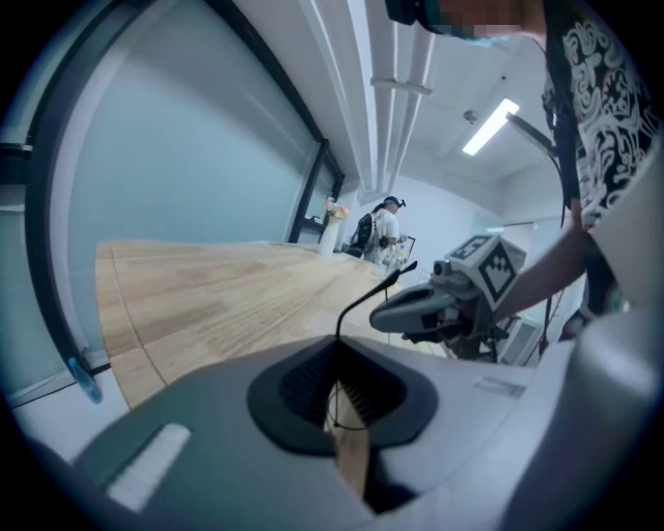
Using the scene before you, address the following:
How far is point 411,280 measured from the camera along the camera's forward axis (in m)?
3.164

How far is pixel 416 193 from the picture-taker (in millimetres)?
3025

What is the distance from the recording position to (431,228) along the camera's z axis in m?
2.994

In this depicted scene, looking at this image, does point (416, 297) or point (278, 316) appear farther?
point (278, 316)

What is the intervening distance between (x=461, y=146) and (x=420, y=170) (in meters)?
1.011

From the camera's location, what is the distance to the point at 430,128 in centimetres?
211.4

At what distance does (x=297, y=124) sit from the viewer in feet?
3.443

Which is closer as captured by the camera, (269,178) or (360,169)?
(269,178)

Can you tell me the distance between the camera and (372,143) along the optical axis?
1.623m

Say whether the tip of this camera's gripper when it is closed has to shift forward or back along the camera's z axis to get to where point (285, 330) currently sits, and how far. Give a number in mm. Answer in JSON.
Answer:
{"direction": "forward", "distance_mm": 95}

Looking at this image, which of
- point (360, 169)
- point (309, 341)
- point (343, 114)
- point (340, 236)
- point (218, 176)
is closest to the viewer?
point (309, 341)

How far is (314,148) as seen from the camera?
1.433m

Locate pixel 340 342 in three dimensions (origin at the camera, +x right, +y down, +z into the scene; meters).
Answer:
(0.005, 0.059, 0.103)

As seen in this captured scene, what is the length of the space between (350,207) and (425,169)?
2.254 metres

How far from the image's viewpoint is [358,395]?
0.075 m

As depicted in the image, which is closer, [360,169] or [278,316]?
[278,316]

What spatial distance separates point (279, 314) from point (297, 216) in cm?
144.6

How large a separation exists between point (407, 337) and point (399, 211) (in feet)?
11.216

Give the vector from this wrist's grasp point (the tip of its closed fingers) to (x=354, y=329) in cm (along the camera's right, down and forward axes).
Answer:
(3.0, 7.2, 15.5)

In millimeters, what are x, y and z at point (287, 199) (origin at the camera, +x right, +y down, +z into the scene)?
(-428, -564, 1394)

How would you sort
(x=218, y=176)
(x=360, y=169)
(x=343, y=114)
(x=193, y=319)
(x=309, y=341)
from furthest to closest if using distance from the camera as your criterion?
(x=360, y=169), (x=343, y=114), (x=218, y=176), (x=193, y=319), (x=309, y=341)

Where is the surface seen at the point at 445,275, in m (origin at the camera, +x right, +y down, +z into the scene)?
(0.150, 0.022, 0.183)

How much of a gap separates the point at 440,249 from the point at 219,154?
3736mm

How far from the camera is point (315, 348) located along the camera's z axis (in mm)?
91

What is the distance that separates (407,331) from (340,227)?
2.348m

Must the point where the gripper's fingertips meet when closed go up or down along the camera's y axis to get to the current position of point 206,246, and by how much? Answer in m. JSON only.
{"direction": "up", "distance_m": 0.093}

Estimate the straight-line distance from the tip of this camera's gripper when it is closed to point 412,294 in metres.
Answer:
0.148
